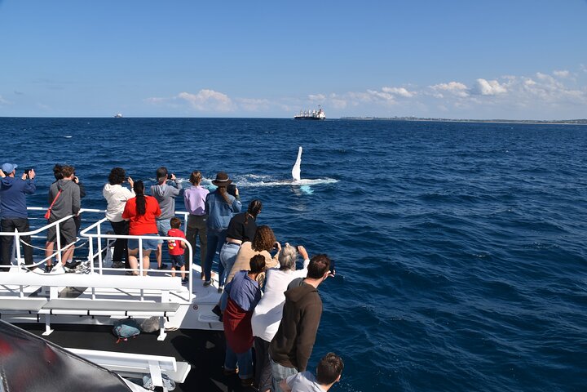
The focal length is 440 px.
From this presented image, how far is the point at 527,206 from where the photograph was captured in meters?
29.0

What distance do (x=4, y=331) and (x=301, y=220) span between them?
2192cm

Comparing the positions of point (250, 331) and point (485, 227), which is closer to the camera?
point (250, 331)

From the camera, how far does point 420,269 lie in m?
16.7

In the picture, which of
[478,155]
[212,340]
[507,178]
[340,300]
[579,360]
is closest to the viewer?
[212,340]

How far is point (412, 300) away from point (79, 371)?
12.2 m

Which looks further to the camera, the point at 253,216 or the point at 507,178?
the point at 507,178

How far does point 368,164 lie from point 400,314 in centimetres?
4284

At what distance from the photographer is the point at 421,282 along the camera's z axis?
50.5 ft

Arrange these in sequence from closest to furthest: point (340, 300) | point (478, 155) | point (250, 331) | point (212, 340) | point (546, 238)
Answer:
point (250, 331) < point (212, 340) < point (340, 300) < point (546, 238) < point (478, 155)

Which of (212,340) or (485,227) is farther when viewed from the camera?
(485,227)

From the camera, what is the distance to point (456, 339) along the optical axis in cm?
1146

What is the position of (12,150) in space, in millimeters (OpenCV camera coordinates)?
(-36617, -5899, 57188)

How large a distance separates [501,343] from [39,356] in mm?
11266

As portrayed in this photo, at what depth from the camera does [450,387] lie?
30.9 ft

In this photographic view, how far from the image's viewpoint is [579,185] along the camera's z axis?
38.9 m

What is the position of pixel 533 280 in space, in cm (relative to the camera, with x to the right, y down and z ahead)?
(863, 303, 1577)

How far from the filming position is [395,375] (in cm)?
980

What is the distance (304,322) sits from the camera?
14.7ft

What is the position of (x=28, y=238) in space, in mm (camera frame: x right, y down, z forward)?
(-5466, 884, 9062)

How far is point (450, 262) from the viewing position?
17.6 m

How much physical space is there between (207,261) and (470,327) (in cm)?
809

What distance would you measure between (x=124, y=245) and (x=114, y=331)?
7.09 ft
